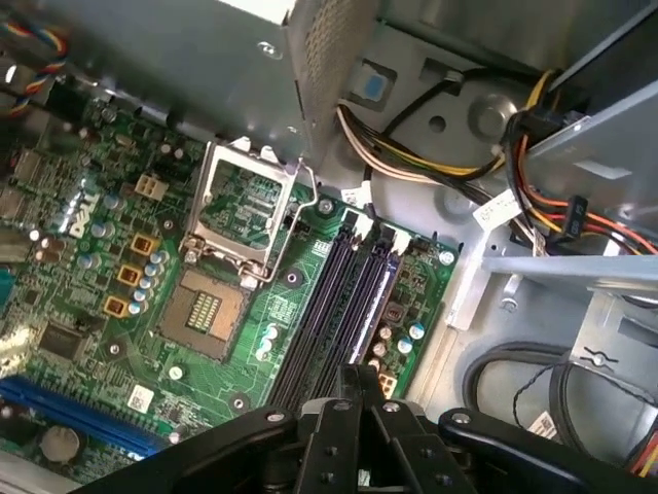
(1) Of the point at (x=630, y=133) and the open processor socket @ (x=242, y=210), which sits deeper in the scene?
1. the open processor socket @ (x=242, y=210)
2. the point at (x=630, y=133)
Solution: 1
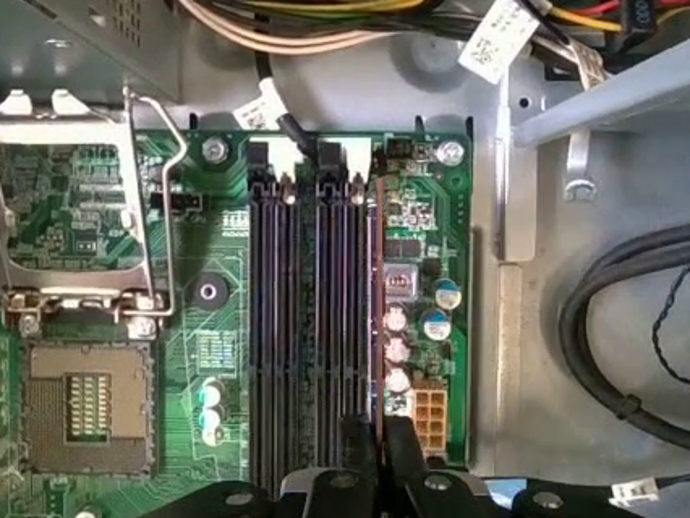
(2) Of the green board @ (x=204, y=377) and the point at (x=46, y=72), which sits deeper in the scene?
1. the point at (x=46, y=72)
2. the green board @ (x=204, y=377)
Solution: 2
